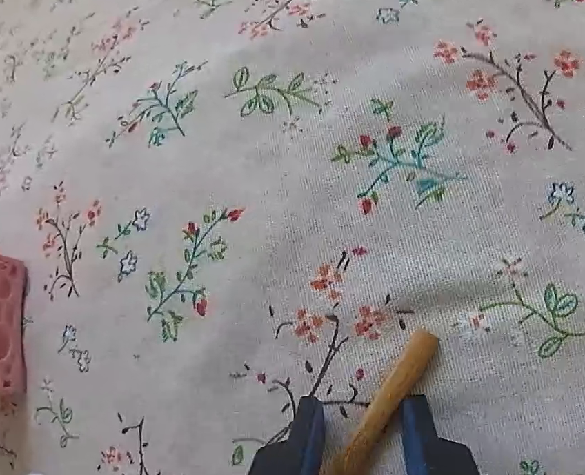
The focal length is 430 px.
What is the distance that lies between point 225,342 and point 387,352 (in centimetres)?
5.5

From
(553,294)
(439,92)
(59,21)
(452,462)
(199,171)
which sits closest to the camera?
(452,462)

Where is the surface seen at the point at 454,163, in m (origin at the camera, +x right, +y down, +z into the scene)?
(0.052, -0.026, 0.130)

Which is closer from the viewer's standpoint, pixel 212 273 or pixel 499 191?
pixel 499 191

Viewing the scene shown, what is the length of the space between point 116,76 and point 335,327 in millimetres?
179

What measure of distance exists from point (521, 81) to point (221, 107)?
116mm

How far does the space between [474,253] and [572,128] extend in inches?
2.30

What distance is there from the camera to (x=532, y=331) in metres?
0.108

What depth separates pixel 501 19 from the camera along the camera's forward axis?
0.137m

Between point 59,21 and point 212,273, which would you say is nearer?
point 212,273

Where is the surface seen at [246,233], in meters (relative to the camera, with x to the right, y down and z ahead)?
(-0.016, -0.002, 0.149)

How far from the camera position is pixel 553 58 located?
12.6cm

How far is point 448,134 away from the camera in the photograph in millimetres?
133

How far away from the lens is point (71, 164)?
196 millimetres

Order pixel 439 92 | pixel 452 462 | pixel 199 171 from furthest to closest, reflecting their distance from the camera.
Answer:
pixel 199 171, pixel 439 92, pixel 452 462

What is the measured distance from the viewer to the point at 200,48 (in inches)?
7.36

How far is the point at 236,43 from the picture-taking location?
0.585 feet

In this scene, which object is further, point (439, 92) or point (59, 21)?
point (59, 21)

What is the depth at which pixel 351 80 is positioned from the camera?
15.1cm

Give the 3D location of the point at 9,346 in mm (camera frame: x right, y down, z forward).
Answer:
(-145, 46, 172)

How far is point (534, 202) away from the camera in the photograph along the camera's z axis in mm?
118

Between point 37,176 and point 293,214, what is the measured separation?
0.161m

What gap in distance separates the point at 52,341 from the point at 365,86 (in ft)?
0.571
